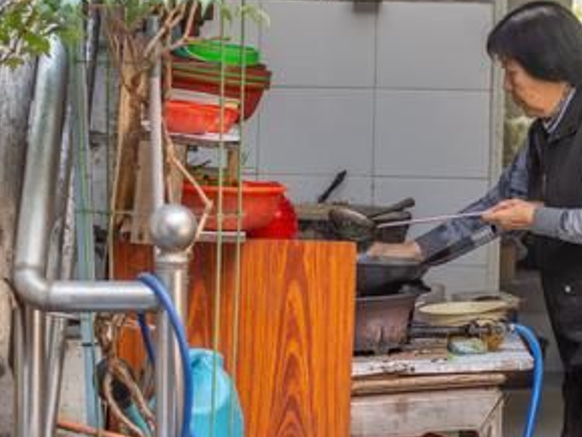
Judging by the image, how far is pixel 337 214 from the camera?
19.9 feet

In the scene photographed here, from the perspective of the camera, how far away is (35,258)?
4226 mm

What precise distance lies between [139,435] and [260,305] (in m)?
0.71

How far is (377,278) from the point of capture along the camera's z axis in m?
5.82

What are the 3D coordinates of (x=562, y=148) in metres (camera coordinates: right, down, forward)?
(0.86, -0.22, 6.04)

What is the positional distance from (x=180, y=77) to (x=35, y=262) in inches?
36.0

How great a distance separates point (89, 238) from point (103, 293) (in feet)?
2.64

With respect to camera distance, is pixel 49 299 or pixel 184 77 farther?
pixel 184 77

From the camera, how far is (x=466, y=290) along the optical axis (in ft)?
25.1

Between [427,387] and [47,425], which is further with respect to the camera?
[427,387]

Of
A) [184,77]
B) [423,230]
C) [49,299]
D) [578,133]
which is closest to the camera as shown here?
[49,299]

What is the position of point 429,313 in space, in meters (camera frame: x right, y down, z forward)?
(0.44, 0.30, 6.07)

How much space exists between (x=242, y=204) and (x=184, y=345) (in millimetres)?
1135

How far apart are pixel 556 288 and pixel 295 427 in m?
1.10

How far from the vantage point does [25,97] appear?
4.94 m

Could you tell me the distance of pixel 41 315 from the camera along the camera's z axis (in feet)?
14.7

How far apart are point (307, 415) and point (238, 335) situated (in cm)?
32

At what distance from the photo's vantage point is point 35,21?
4.60m

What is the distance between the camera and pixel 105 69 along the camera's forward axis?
5805 millimetres

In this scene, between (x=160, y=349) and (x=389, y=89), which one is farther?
(x=389, y=89)

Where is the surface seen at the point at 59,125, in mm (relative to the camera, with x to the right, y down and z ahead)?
(-569, -228, 4747)

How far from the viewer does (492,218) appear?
5877mm

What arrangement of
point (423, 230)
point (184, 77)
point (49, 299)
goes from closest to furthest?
1. point (49, 299)
2. point (184, 77)
3. point (423, 230)
